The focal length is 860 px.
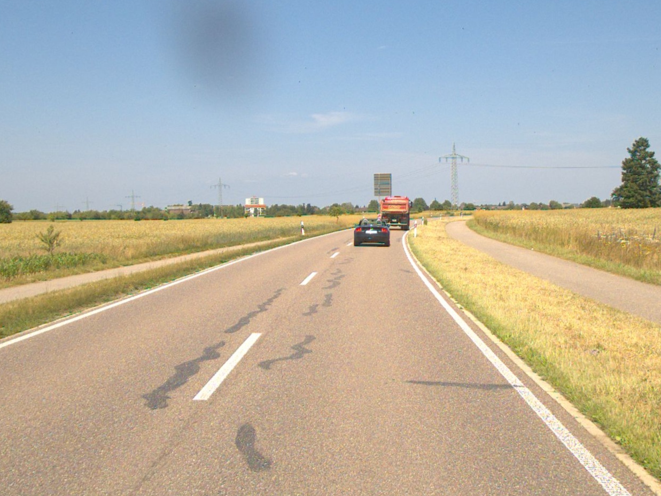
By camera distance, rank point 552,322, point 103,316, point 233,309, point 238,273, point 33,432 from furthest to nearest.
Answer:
point 238,273
point 233,309
point 103,316
point 552,322
point 33,432

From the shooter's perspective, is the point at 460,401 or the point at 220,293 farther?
the point at 220,293

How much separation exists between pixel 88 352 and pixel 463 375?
4211 millimetres

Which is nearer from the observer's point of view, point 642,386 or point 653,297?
point 642,386

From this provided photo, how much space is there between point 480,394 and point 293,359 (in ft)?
8.57

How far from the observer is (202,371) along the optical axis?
8667 millimetres

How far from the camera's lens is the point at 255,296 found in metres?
16.3

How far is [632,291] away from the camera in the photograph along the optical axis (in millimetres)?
20675

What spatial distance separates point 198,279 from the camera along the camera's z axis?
20.4 metres

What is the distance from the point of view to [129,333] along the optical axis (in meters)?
11.3

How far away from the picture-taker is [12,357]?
943cm

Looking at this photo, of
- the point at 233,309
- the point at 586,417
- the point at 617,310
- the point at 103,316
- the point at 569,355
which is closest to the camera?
the point at 586,417

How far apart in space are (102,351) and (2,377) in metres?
1.51

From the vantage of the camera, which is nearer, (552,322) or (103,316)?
(552,322)

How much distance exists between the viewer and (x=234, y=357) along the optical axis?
9433mm

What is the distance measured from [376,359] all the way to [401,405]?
2270 mm

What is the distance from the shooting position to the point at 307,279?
811 inches

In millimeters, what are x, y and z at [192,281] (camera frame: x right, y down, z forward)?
(-3075, 718, 19442)

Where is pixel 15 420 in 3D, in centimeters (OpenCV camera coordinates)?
(-234, 122, 660)

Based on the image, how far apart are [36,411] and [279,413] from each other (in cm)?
189

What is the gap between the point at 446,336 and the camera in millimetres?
11165

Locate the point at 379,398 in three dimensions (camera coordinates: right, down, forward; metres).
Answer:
(0.42, 1.22, 7.37)

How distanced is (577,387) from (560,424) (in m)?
1.21
